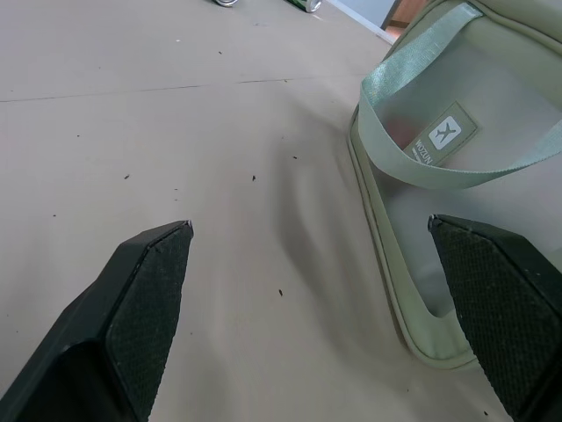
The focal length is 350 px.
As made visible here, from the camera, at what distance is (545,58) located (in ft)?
0.60

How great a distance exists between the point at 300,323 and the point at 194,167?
0.385 ft

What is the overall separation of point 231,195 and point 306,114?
15.6 centimetres

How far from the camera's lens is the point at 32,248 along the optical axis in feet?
0.50

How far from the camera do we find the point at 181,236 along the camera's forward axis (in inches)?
3.73

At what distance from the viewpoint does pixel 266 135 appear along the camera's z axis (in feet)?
0.93

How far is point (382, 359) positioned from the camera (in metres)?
0.18

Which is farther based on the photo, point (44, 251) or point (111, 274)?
point (44, 251)

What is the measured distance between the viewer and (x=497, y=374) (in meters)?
0.07

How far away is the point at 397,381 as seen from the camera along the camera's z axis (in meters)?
0.18

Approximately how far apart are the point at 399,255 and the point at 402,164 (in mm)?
67

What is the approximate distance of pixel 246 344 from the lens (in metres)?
0.16

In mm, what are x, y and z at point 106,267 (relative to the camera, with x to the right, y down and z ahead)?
(-36, 11, 70)

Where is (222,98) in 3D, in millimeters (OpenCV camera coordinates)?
(-51, -98, 297)

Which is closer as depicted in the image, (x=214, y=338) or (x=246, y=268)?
(x=214, y=338)

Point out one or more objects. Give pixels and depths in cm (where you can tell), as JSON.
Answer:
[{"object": "small sewn label", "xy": [445, 136], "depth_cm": 23.4}, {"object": "beige table", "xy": [176, 133]}, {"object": "green pouch", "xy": [396, 263], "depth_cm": 22.7}]

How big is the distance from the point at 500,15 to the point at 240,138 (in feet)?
0.61

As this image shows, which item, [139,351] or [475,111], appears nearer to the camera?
[139,351]
